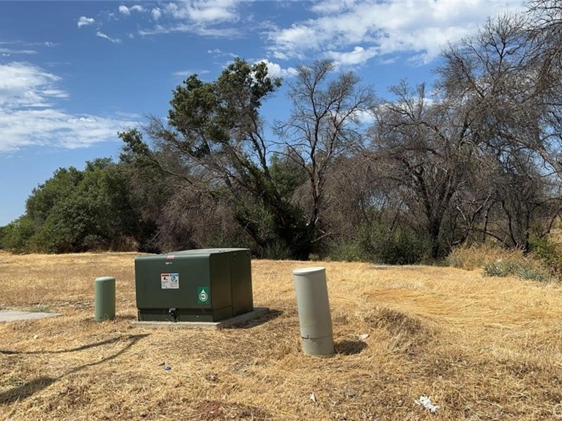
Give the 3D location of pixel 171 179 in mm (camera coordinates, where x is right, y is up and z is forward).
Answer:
(-6084, 1756, 30839)

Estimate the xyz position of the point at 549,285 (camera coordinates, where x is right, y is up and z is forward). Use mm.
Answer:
(4886, -1375, 10110)

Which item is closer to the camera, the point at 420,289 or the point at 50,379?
the point at 50,379

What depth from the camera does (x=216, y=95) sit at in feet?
95.8

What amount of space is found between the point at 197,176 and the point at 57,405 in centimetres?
2392

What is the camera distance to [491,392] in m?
4.39

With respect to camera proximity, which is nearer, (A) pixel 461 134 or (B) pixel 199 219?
(A) pixel 461 134

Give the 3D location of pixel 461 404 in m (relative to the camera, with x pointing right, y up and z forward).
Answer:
(1.37, -1.47, 4.20)

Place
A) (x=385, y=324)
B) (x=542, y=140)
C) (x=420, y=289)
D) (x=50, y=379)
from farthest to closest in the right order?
(x=542, y=140) > (x=420, y=289) > (x=385, y=324) > (x=50, y=379)

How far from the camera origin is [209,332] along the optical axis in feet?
22.6

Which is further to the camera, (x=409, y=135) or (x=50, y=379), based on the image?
(x=409, y=135)

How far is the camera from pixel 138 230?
42.9 m

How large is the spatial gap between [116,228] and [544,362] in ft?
134

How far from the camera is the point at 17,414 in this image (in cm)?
431

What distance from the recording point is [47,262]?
2663cm

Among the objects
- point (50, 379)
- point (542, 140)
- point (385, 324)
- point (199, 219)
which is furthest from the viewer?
point (199, 219)

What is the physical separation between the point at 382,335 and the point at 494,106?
15666 mm

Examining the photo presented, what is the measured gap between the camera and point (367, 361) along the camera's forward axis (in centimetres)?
525

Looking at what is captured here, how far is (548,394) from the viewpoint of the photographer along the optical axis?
4.34m

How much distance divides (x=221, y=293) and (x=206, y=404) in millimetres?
3078

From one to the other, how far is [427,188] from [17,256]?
95.9 ft

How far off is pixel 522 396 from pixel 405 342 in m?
1.53

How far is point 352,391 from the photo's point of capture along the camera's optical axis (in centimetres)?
452
